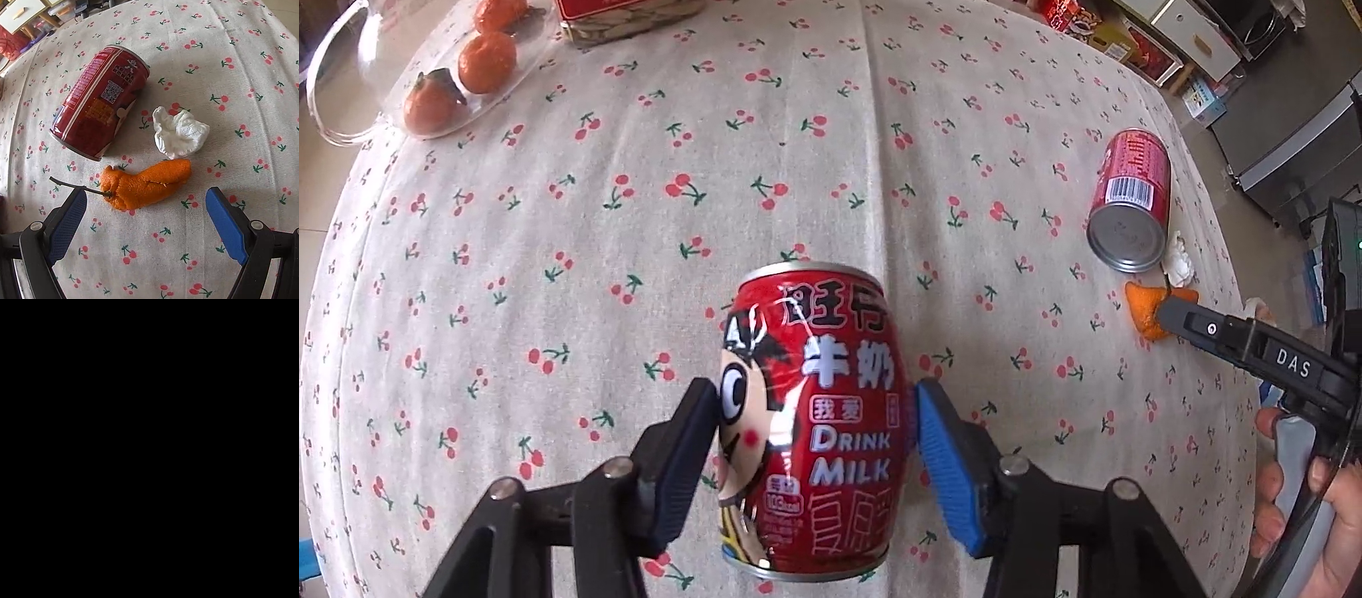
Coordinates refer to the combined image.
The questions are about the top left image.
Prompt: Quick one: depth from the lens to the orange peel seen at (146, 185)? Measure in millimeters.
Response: 117 mm.

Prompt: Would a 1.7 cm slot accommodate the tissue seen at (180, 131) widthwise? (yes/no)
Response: no

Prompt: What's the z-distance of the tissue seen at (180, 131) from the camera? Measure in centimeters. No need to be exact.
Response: It's 12 cm away.

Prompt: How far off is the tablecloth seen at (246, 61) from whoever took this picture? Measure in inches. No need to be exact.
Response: 5 in, roughly.

